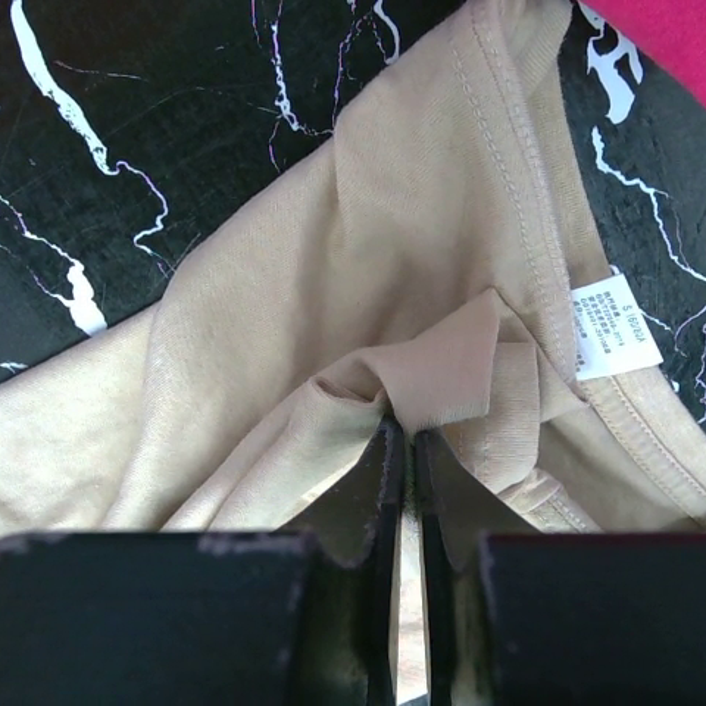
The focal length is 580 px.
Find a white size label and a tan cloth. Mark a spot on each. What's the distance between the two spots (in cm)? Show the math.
White size label: at (614, 339), depth ≈ 17.4 cm
Tan cloth: at (402, 272), depth ≈ 17.1 cm
Offset across the image ≈ 6.7 cm
Depth offset = 17.4 - 17.1 = 0.3 cm
Straight-line distance = √(offset across the image² + depth offset²) = √(6.7² + 0.3²) = 6.7 cm
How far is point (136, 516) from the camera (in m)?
0.208
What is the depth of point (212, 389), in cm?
18.6
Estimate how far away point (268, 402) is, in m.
0.188
